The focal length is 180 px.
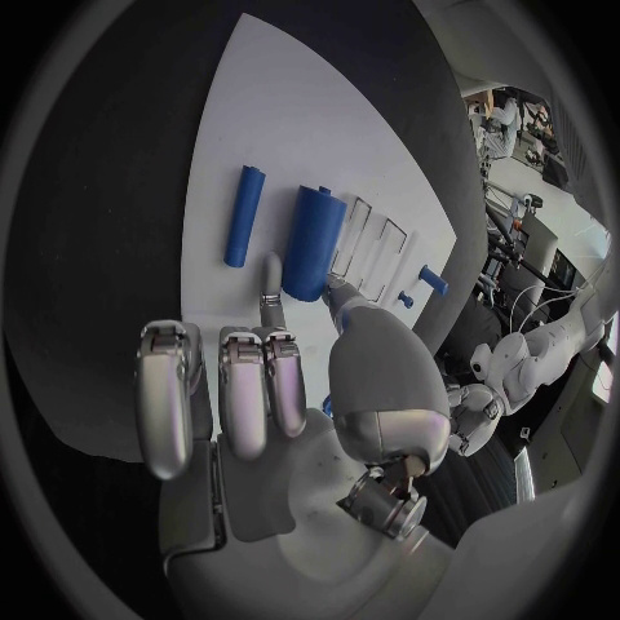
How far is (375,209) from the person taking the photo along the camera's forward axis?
0.146 meters

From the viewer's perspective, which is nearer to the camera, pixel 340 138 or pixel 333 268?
pixel 340 138

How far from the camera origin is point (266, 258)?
12.3 centimetres

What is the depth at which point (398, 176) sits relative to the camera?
0.139 meters

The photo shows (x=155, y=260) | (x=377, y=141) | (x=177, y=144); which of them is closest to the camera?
(x=177, y=144)

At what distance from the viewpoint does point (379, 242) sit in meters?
0.148

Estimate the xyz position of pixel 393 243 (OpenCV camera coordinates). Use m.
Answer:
(0.086, -0.052, 0.154)

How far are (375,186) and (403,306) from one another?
16.4 cm

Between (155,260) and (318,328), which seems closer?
(155,260)

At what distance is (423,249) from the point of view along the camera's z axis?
0.660 ft

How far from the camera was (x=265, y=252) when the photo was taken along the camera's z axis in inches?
4.89

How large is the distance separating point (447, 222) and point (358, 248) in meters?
0.204

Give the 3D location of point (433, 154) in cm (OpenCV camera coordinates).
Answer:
(15.6, -15.2, 14.6)

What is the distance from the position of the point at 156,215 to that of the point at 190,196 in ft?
0.087

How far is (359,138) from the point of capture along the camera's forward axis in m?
0.109

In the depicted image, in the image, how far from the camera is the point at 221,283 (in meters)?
0.119

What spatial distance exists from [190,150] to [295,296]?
105 millimetres
